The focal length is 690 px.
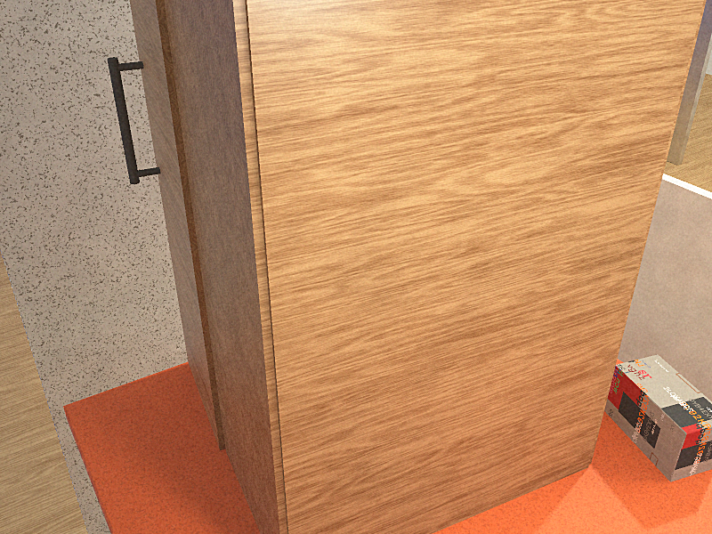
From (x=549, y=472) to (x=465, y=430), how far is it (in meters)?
0.172

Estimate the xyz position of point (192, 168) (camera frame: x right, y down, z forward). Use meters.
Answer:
(-0.148, -0.089, 0.624)

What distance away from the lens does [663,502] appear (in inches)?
30.59

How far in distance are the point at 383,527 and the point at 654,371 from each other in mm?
399

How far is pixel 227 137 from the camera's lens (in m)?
0.480

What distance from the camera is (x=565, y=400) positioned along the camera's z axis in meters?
0.732

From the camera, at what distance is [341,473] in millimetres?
629

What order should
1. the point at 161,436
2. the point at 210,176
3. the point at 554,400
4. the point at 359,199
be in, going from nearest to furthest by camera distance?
the point at 359,199
the point at 210,176
the point at 554,400
the point at 161,436

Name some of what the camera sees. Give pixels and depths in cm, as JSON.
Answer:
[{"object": "box", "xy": [662, 416], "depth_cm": 79.5}]

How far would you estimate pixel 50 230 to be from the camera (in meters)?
1.024

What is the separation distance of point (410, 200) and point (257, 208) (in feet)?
0.389

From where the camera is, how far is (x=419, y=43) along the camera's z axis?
0.456m

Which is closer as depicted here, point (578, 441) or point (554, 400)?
point (554, 400)

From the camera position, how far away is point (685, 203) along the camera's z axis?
1055 mm

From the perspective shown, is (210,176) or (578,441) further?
(578,441)

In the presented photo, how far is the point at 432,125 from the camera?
1.613 feet

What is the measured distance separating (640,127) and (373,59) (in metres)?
0.269

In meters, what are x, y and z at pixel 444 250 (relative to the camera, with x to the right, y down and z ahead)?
(0.071, -0.013, 0.554)
